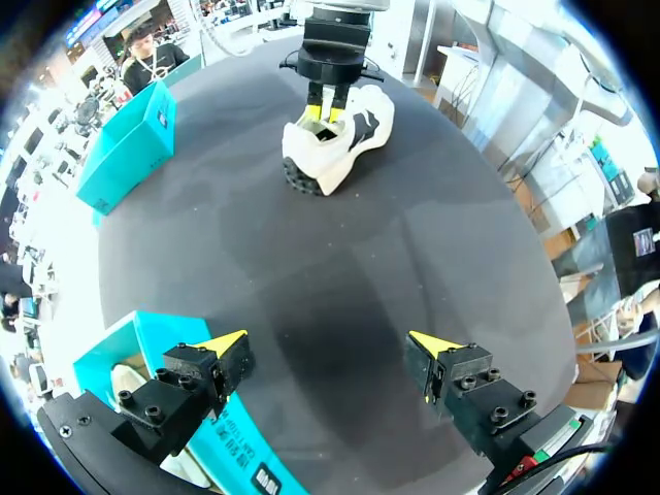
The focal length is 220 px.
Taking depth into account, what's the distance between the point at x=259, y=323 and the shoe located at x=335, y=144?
274 millimeters
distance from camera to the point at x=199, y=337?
252 millimeters
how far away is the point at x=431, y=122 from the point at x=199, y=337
614 millimeters
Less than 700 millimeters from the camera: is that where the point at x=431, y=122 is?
yes
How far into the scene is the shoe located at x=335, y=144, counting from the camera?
281 millimeters
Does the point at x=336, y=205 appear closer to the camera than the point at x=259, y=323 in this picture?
no
